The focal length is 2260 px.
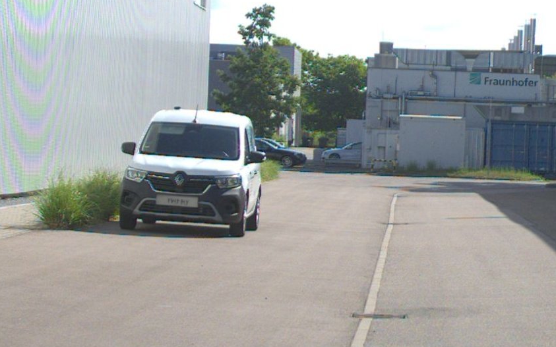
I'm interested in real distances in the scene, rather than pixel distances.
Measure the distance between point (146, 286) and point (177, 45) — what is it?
41.7 metres

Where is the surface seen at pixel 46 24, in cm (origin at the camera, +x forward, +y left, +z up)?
(4181, 425, 274)

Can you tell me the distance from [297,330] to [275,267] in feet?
26.3

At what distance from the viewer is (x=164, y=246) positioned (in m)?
29.0

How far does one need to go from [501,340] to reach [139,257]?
9.24 metres

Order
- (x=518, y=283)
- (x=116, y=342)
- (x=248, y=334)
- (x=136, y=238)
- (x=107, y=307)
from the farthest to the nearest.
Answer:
(x=136, y=238) → (x=518, y=283) → (x=107, y=307) → (x=248, y=334) → (x=116, y=342)

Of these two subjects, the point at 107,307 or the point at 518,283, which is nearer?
the point at 107,307

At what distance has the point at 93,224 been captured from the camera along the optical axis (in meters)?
31.6

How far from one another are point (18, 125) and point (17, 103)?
0.44 meters

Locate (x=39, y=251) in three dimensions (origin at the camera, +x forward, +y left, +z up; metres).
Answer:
(26.23, 2.75, -0.90)

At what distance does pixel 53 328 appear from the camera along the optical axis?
16874 millimetres

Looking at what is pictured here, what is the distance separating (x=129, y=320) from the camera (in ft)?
58.6

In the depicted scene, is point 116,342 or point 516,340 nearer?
point 116,342

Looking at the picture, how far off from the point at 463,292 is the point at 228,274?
9.27ft

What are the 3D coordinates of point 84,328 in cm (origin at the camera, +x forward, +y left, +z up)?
(1698, 145, -116)

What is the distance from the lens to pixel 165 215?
3245 centimetres

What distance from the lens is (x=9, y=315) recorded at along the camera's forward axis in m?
17.7

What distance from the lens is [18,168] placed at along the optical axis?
3959cm

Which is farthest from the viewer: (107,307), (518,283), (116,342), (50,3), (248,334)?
(50,3)

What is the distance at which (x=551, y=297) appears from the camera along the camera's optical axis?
21931mm

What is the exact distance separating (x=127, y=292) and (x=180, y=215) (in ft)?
36.4

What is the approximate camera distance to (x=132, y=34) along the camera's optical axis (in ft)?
176

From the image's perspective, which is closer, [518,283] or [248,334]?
[248,334]
